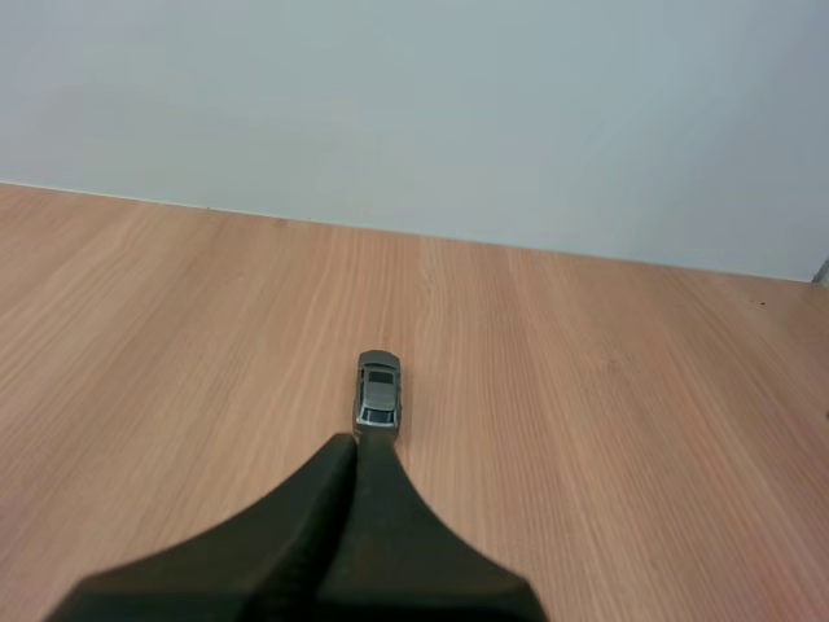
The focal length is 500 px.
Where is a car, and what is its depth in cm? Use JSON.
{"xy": [378, 368], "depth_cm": 30.3}
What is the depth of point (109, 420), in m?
0.265
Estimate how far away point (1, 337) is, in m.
0.304
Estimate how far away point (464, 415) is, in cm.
30.4
